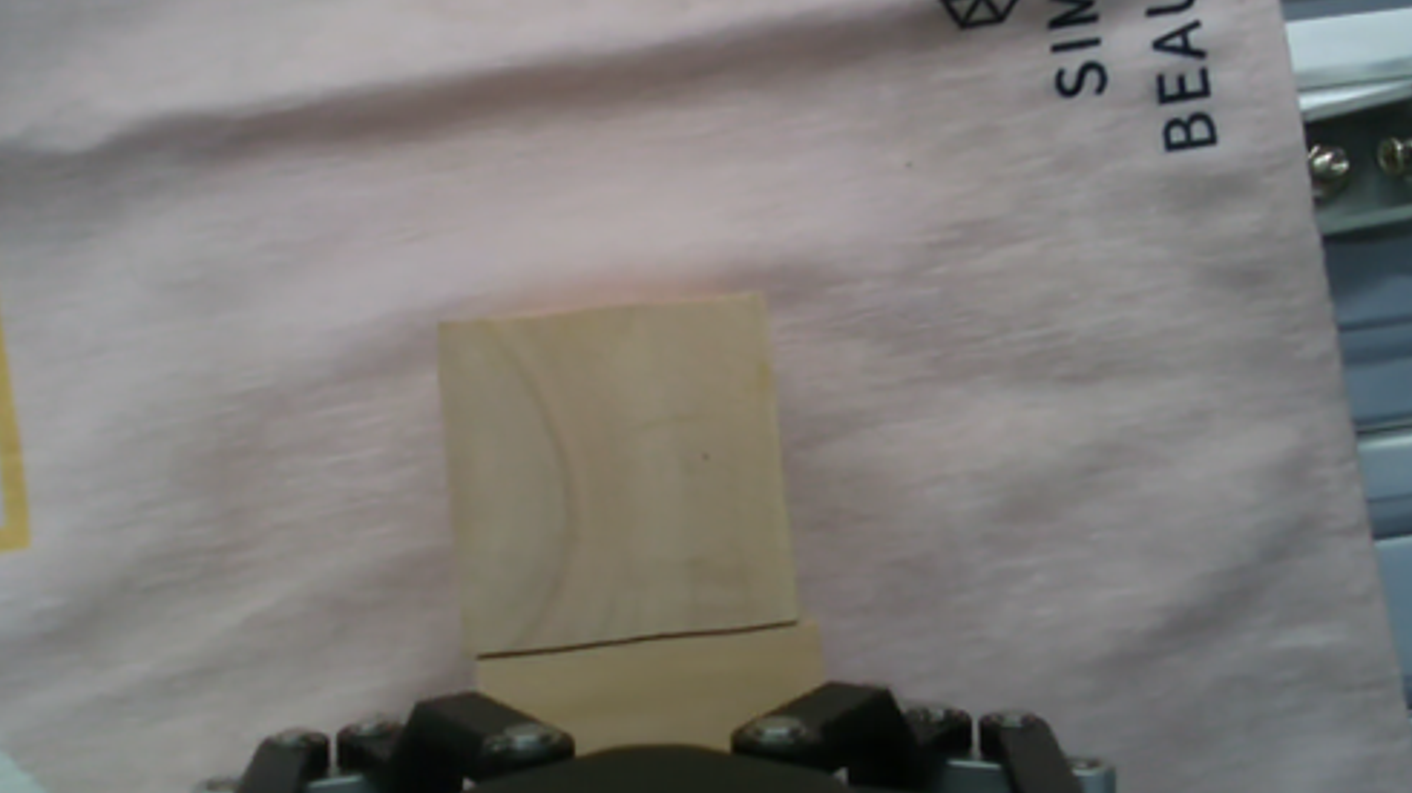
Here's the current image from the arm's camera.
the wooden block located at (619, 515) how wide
Something like 59 millimeters.
